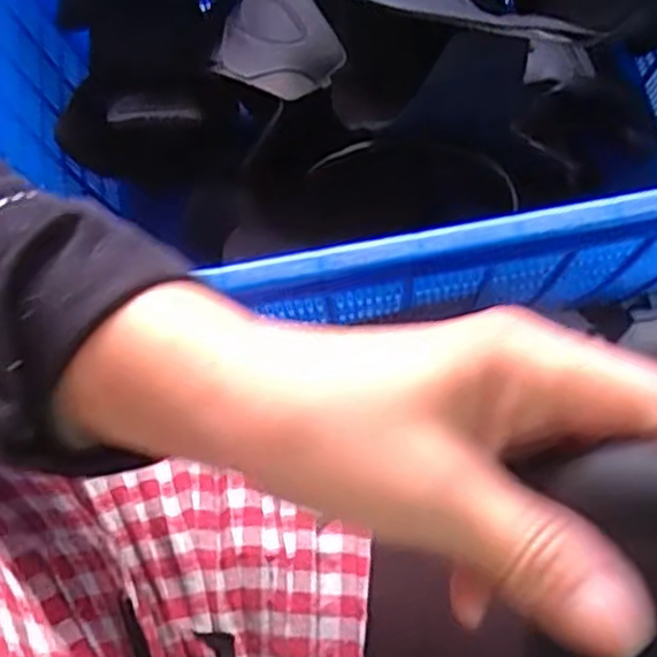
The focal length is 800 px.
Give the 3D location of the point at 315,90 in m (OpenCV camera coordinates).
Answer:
(-0.011, -0.212, 0.704)

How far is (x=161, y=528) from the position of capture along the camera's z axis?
14.53 inches

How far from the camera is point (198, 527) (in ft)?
1.227

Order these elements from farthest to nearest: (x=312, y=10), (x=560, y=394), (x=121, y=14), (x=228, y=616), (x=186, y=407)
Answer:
(x=121, y=14) > (x=312, y=10) > (x=228, y=616) > (x=186, y=407) > (x=560, y=394)

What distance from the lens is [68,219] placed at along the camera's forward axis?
256 mm

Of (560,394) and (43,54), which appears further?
(43,54)

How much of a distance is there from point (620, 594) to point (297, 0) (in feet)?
2.035

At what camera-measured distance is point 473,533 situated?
0.201m

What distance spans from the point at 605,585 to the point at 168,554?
221 millimetres

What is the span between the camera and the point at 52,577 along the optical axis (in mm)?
289

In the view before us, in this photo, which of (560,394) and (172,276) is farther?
(172,276)

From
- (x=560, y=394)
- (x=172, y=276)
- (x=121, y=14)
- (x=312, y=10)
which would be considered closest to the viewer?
(x=560, y=394)

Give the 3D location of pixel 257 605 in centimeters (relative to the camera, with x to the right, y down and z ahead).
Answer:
(-3.2, 12.2, 36.4)

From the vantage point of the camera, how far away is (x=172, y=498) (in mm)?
377

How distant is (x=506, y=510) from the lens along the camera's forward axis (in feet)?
0.672

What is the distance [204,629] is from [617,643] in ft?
0.684

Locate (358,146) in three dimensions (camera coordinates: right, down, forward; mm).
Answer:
(26, -161, 702)

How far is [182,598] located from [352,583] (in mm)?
75

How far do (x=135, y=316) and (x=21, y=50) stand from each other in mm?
632

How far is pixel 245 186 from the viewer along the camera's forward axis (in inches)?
28.82

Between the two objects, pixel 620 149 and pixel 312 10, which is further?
pixel 620 149

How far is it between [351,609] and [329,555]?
0.025 metres

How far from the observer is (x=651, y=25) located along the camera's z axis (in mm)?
755
